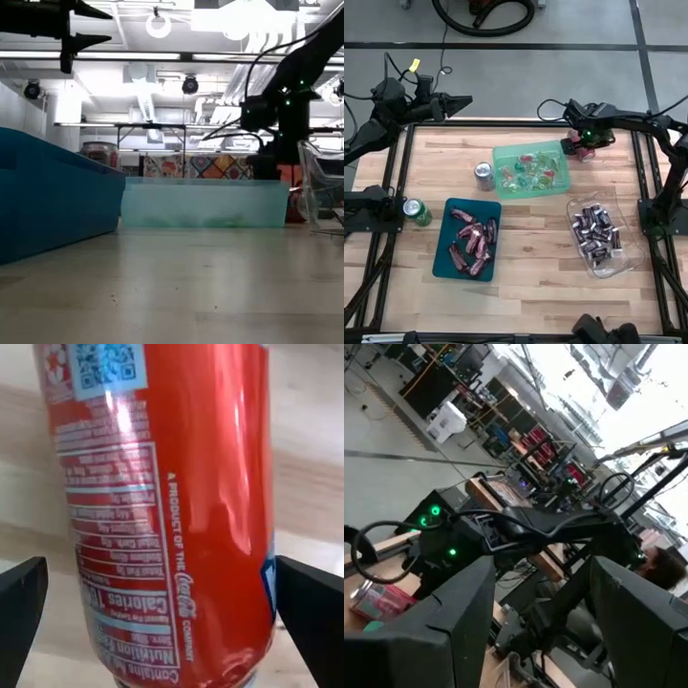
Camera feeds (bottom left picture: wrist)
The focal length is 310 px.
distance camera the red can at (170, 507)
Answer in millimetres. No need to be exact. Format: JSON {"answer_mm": 74}
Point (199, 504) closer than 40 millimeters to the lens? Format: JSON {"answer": false}
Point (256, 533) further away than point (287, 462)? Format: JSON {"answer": false}
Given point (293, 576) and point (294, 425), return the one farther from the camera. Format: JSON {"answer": "point (294, 425)"}
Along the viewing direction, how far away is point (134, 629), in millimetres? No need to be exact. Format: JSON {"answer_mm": 80}
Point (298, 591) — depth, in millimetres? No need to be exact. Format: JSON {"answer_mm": 95}
